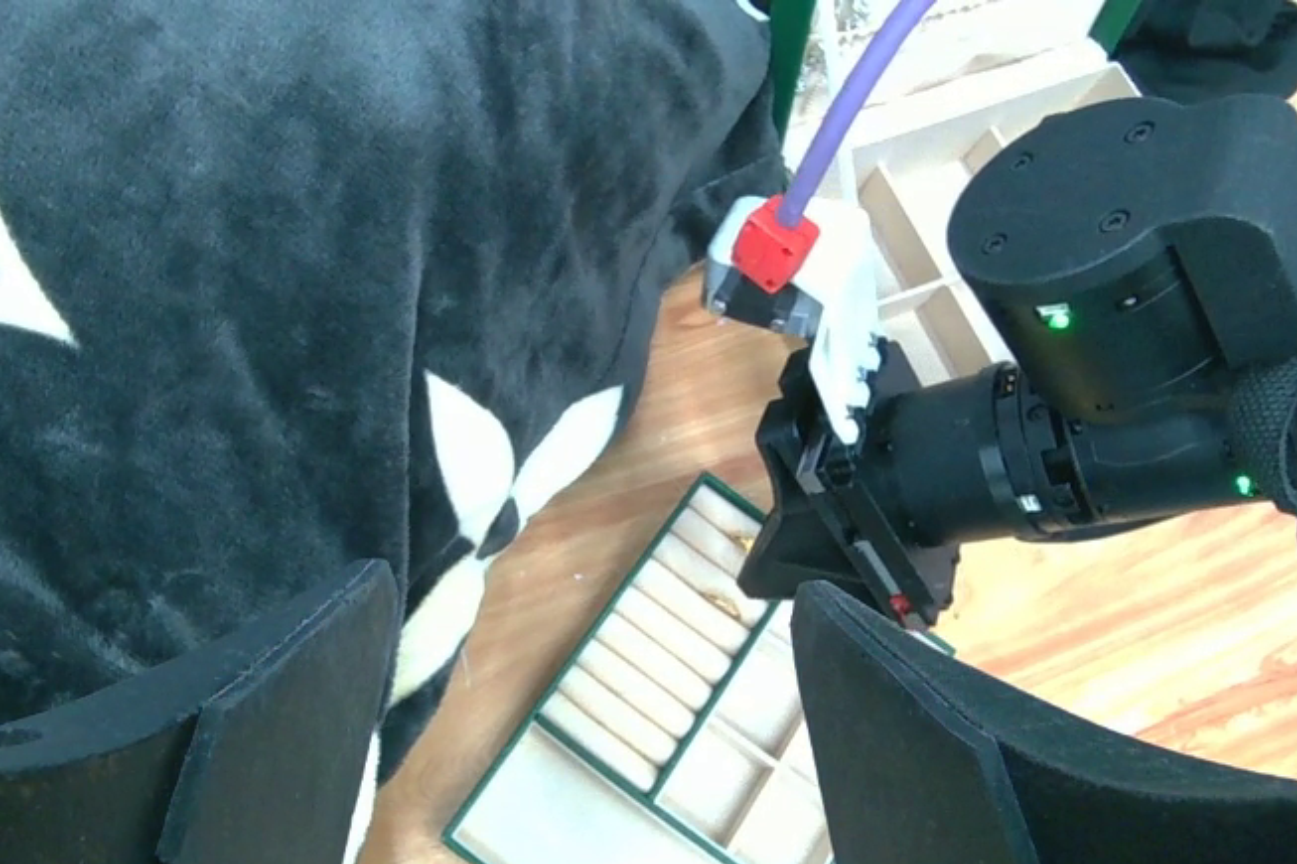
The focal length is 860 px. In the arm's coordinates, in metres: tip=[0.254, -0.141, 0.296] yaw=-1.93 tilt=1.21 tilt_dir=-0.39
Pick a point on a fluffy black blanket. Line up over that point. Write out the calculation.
Fluffy black blanket: at (209, 267)
Spot straight below the gripper: (537, 710)
Offset right in the picture ~ -0.107 m
Offset up in the picture ~ 0.107 m
Picture right, in the arm's axes = (cos(yaw), sin(yaw)) = (cos(-1.93), sin(-1.93)) = (-0.352, -0.936)
Picture up, in the arm's axes = (-sin(yaw), cos(yaw)) = (0.936, -0.352)
Move = offset right * picture right + offset up * picture up = -0.107 * (-0.352, -0.936) + 0.107 * (0.936, -0.352) = (0.138, 0.062) m
Target = tip + move = (0.254, -0.141) + (0.138, 0.062) = (0.392, -0.079) m
Length of the move = sqrt(0.138**2 + 0.062**2) = 0.151 m
Already lined up (within 0.02 m)? 0.151 >= 0.02, so no
